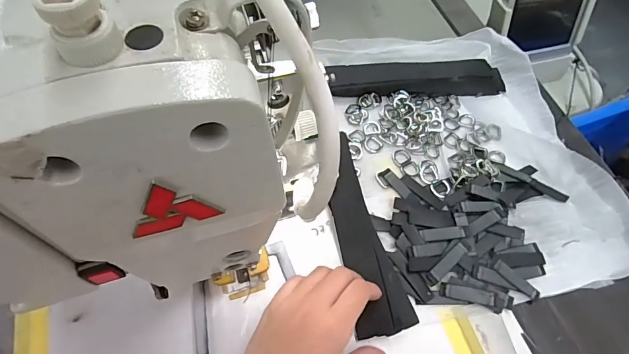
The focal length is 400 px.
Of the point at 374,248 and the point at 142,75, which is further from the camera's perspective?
the point at 374,248

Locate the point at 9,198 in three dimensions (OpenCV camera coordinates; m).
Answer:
(-0.103, 0.007, 0.138)

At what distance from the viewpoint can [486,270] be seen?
35.3 cm

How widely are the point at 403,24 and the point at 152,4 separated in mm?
462

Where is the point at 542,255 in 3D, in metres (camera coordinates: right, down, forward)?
(0.218, 0.075, 0.372)

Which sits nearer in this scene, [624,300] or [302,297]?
[302,297]

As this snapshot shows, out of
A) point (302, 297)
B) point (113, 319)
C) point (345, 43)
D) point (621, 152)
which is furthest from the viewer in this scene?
point (621, 152)

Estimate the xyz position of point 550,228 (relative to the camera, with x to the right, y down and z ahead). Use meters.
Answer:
(0.229, 0.050, 0.377)

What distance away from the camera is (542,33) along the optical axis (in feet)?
2.67

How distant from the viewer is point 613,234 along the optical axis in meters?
0.37

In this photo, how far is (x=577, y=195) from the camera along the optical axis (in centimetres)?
38.7

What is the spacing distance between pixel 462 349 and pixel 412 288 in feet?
0.20

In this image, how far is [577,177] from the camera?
1.266 feet

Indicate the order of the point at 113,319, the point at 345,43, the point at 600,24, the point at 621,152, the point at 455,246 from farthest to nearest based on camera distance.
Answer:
1. the point at 600,24
2. the point at 621,152
3. the point at 345,43
4. the point at 455,246
5. the point at 113,319

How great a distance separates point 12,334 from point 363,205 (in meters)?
0.31

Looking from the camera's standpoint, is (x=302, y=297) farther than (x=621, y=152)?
No

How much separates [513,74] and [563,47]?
9.19 inches

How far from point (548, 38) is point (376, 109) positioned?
1.940ft

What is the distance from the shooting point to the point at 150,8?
0.477 ft

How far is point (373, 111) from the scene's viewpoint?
452 mm

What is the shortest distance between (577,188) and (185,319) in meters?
0.39

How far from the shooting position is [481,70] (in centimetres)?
47.6

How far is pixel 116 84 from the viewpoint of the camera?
13.1cm
